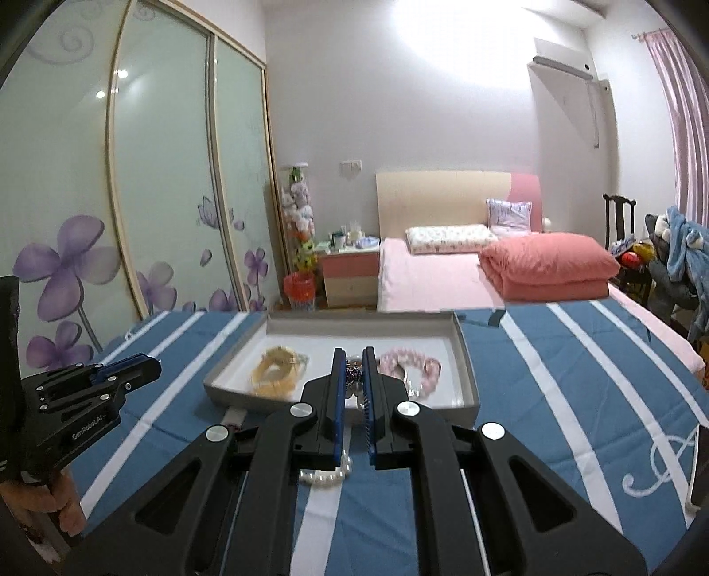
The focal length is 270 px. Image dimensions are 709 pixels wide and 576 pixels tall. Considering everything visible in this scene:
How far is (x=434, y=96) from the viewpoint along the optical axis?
1.826 metres

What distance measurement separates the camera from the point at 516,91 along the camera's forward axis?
1.660 meters

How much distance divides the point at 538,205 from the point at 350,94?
6.192 ft

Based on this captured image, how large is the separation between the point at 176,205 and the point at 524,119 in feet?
8.957

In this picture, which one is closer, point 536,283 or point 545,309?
point 545,309

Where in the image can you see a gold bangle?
(275, 375)

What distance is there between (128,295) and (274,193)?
167.6cm

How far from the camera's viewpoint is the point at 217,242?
149.7 cm

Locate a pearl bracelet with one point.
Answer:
[326, 474]

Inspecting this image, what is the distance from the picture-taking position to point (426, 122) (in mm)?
1927

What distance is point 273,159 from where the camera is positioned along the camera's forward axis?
2175mm

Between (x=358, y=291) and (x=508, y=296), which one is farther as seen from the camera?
(x=358, y=291)

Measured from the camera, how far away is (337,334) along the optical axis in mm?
450

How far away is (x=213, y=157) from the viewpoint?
53.74 inches

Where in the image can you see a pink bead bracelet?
(413, 361)

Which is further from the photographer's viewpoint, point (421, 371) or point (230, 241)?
point (230, 241)

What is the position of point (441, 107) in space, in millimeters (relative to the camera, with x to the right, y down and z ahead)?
(730, -1511, 1857)

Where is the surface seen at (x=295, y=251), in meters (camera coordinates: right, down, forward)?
(-0.508, -0.315, 2.332)

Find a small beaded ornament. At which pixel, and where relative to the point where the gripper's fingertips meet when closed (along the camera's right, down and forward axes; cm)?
(353, 370), offset (-0.1, 0.3, -0.3)

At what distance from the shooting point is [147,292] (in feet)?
3.063

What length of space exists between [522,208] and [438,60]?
4.914ft
